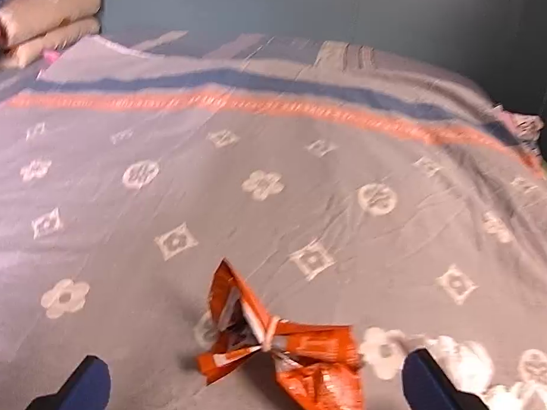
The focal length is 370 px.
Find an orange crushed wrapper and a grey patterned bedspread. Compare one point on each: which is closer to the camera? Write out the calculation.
Orange crushed wrapper: at (316, 359), depth ≈ 23.1 cm
Grey patterned bedspread: at (366, 187), depth ≈ 40.9 cm
Compare the depths: 23.1 < 40.9
Closer: orange crushed wrapper
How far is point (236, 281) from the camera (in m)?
0.228
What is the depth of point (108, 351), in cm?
26.7
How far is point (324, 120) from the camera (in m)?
0.536
